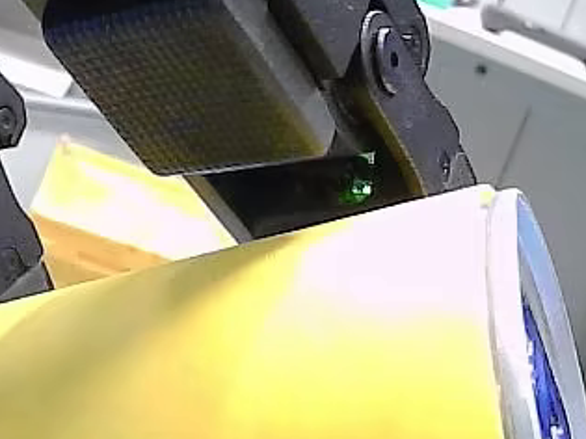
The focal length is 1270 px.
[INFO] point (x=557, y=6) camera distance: 234 centimeters
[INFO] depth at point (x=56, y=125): 220 centimeters
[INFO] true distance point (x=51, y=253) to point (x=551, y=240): 116 centimeters
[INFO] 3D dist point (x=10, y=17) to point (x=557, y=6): 119 centimeters
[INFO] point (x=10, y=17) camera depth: 270 centimeters
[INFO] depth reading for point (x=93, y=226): 163 centimeters
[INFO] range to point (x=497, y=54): 158 centimeters
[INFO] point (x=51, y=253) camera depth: 161 centimeters
